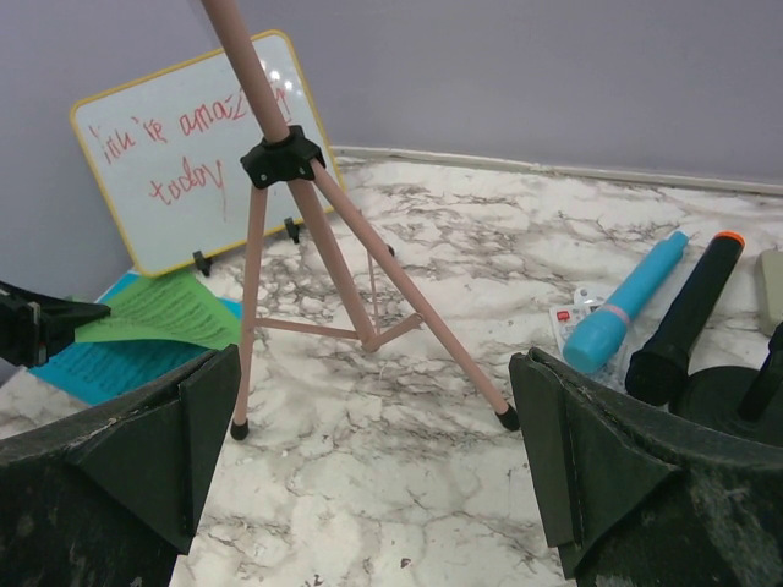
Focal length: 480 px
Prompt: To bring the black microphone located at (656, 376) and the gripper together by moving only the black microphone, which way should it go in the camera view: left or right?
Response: Left.

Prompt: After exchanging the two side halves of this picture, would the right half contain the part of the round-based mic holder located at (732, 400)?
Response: No.

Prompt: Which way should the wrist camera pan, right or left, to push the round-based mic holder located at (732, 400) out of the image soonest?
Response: Left.

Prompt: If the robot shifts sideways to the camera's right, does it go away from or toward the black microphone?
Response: Toward.

